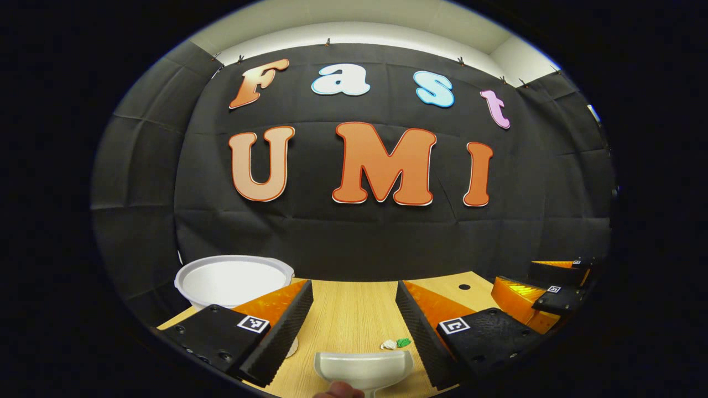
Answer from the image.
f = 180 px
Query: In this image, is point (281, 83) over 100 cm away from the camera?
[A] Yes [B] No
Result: [B]
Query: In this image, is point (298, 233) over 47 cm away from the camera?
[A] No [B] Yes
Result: [B]
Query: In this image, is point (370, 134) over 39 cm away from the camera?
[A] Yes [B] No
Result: [A]
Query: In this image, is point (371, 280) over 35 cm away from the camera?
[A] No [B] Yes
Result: [B]
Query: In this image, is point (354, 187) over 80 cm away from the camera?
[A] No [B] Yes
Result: [A]
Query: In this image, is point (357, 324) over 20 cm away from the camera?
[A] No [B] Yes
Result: [B]
